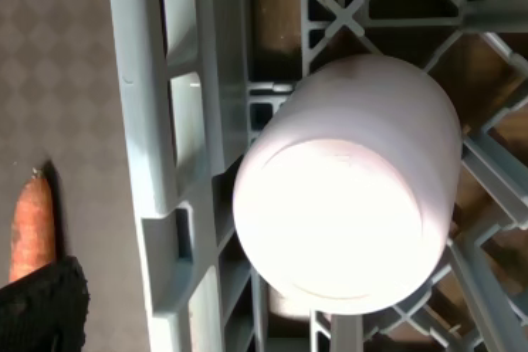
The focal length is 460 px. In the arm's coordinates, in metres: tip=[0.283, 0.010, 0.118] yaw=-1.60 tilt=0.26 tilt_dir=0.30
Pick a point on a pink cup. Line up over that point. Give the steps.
Pink cup: pixel (345, 179)
Spot straight below the gripper: (307, 246)
Error right in the picture ≈ 0.008 m
Error up in the picture ≈ 0.018 m
Picture right, in the arm's axes = (cos(yaw), sin(yaw)) = (cos(-1.60), sin(-1.60)) = (-0.029, -1.000)
Picture up, in the arm's axes = (-sin(yaw), cos(yaw)) = (1.000, -0.029)
Move = error right × picture right + error up × picture up = 0.008 × (-0.029, -1.000) + 0.018 × (1.000, -0.029) = (0.018, -0.009) m
Target = tip + move = (0.283, 0.010) + (0.018, -0.009) = (0.301, 0.001) m
Length of the move = √(0.018² + (-0.009)²) = 0.02012 m
Lined up before moving (within 0.02 m)? 0.02012 ≥ 0.02, so no
